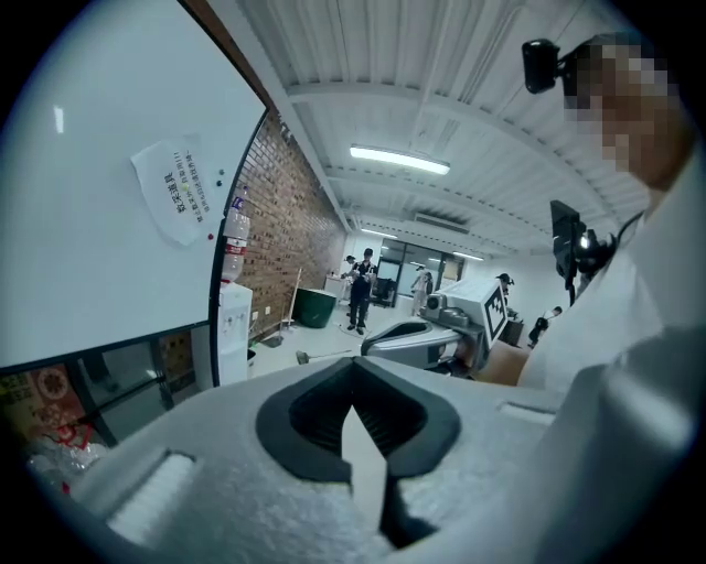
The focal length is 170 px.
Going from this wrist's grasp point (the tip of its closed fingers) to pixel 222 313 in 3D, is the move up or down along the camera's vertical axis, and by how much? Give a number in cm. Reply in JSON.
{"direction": "down", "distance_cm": 13.0}

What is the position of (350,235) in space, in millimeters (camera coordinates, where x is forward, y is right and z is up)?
(4806, -107, 1348)

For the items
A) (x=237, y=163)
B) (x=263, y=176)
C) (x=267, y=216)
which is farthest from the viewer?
(x=267, y=216)

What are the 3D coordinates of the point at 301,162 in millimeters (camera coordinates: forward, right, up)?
(1745, -643, 1461)

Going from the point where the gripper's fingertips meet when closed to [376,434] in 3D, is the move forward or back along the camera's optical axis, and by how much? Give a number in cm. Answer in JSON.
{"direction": "back", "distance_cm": 3.5}

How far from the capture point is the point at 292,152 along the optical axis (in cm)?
150.4

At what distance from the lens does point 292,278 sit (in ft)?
7.822

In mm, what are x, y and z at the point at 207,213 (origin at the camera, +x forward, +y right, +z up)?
(396, -452, 210)

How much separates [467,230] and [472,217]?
0.383 meters

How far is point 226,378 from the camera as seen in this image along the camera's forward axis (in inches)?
33.28

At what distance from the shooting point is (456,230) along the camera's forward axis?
3.261 metres

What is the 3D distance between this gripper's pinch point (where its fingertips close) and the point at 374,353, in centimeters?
4.9

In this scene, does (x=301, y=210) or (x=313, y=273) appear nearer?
(x=301, y=210)

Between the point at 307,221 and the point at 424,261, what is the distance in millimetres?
3533

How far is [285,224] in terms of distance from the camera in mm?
1834

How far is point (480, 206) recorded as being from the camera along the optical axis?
7.905 ft

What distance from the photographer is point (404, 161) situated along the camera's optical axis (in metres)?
1.573

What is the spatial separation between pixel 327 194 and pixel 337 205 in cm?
61.8

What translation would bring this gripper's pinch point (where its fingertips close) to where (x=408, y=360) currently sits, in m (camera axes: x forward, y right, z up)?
(0.046, 0.048, -0.029)

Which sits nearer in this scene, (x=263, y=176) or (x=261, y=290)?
(x=263, y=176)

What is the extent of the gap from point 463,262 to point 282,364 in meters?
5.096

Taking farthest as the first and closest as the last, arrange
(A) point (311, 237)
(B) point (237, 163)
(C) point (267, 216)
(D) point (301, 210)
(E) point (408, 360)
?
(A) point (311, 237) > (D) point (301, 210) > (C) point (267, 216) > (B) point (237, 163) > (E) point (408, 360)

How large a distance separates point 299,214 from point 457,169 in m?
2.269

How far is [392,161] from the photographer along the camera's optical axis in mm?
1631

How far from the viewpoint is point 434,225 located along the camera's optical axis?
329.6cm

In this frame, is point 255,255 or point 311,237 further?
point 311,237

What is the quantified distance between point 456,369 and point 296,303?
8.736ft
